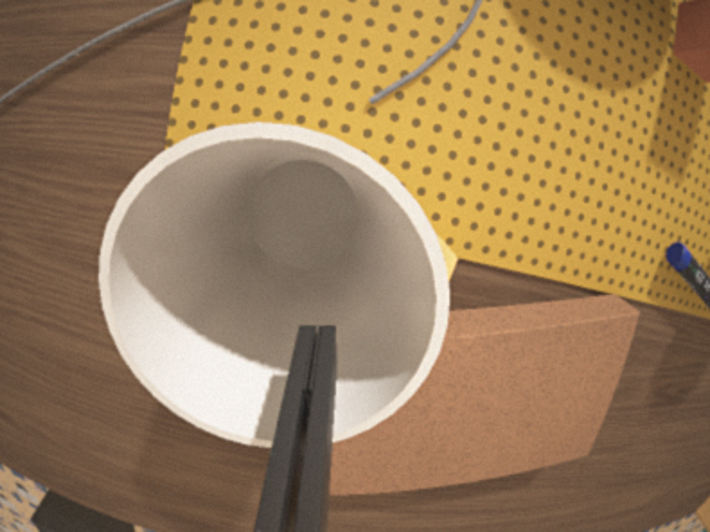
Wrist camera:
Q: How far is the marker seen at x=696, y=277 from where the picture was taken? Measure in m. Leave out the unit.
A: 0.19
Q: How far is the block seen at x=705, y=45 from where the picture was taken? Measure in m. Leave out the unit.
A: 0.13
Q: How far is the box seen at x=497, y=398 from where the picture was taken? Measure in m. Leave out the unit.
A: 0.19
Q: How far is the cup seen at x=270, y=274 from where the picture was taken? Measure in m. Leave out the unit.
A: 0.18
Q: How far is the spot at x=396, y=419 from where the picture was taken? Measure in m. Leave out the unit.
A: 0.20
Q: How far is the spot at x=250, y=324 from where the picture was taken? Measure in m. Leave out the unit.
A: 0.14
